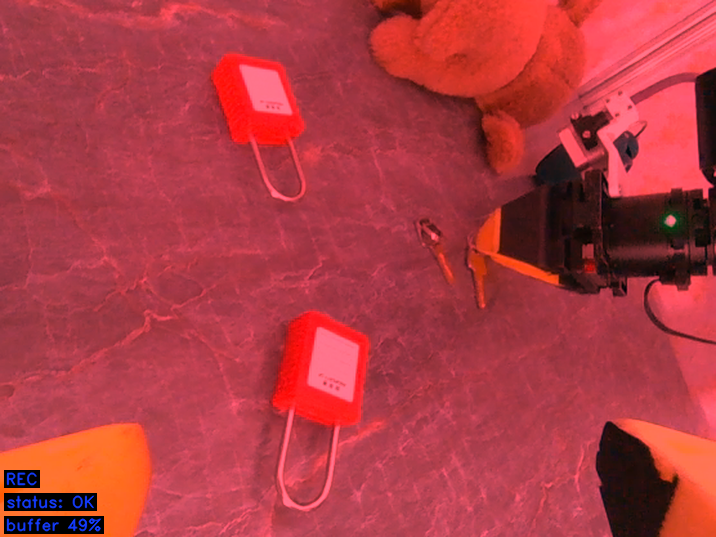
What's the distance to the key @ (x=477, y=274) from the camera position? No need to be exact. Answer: 393 mm
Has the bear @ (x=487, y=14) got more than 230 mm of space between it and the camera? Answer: yes
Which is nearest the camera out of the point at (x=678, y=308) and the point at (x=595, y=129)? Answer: the point at (x=595, y=129)
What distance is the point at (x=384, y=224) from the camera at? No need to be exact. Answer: 344 mm
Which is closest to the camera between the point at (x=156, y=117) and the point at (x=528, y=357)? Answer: the point at (x=156, y=117)
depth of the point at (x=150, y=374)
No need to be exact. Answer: 207 mm
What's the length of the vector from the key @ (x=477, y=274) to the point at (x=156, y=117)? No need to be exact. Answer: 252 mm
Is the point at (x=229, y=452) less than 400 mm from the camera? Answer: yes
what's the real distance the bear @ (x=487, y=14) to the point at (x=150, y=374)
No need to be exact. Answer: 329 mm
